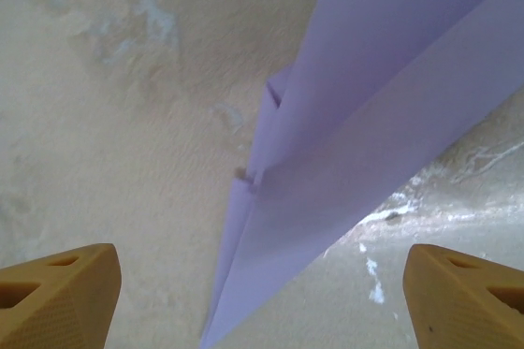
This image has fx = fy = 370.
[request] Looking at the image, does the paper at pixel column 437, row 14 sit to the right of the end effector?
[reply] Yes.
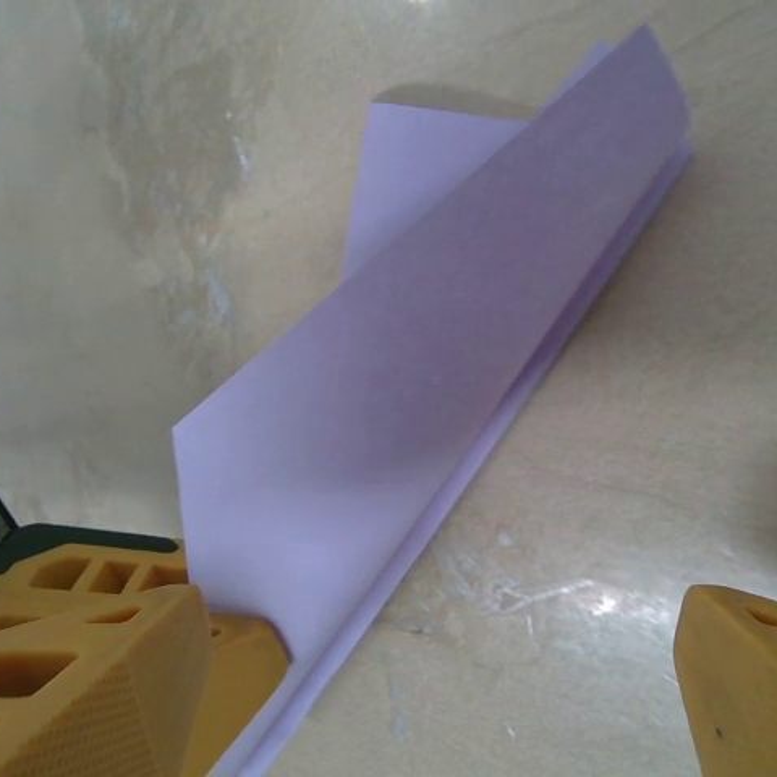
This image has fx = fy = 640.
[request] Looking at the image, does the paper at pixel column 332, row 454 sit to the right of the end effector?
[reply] No.
